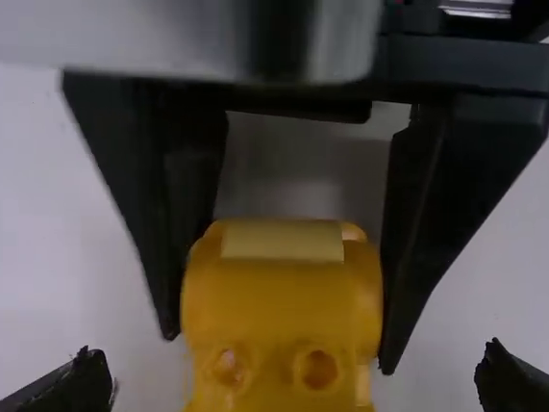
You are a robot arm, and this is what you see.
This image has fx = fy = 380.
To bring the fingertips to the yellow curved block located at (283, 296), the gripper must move 2 mm to the left, 22 mm up and 2 mm forward.
